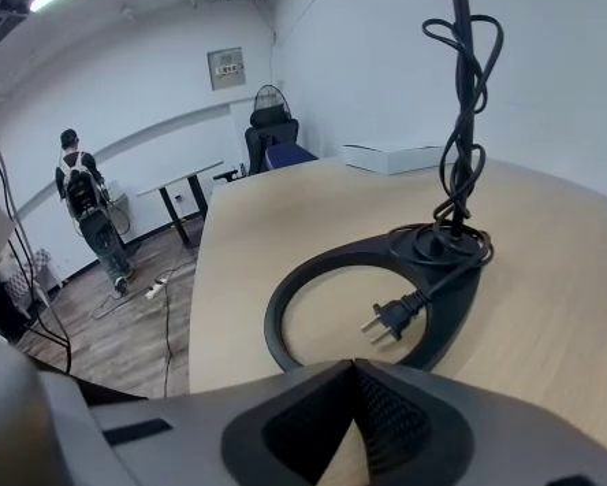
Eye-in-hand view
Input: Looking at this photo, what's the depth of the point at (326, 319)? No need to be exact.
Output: about 16 centimetres
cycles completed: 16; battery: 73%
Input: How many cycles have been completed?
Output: 16 cycles have been completed.
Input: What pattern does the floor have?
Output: The floor has a wood-plank pattern.
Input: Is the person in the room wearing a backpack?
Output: Yes, the person has a backpack on.
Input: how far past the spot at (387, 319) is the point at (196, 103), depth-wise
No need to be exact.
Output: about 232 centimetres
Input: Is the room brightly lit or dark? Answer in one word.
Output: Bright.
